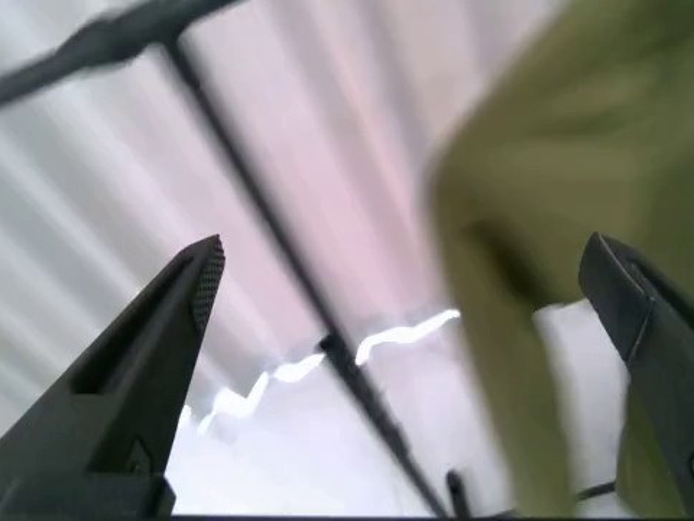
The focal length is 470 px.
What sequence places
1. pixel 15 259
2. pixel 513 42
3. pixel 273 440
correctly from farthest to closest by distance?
pixel 273 440
pixel 15 259
pixel 513 42

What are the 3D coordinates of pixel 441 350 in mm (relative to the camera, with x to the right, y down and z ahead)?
(291, 277, 1433)

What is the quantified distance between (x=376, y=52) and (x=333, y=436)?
3.359 feet

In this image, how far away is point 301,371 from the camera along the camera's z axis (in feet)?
5.177

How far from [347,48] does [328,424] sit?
1.019 meters

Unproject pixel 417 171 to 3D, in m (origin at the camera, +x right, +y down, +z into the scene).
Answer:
(0.180, -0.230, 1.203)

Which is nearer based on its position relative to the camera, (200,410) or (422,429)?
(422,429)

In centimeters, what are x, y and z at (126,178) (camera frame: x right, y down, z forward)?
(-53.8, -20.0, 115.6)

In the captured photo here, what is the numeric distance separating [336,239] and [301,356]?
463mm

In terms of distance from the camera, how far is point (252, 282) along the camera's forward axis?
1.366m

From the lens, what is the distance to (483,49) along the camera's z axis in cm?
103.5

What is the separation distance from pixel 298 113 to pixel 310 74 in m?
0.094

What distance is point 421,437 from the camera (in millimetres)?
1239

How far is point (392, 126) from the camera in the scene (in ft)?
3.723

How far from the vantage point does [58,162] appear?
1115 millimetres

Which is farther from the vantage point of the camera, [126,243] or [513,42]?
[126,243]

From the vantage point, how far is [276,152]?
1.162 meters

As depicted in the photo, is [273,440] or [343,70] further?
[273,440]

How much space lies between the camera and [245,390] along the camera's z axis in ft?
5.226

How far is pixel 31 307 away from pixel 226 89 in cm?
81.2

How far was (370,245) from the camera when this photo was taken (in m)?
1.332

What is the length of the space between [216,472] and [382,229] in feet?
2.887

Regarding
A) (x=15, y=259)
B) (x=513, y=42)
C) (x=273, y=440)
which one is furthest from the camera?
(x=273, y=440)
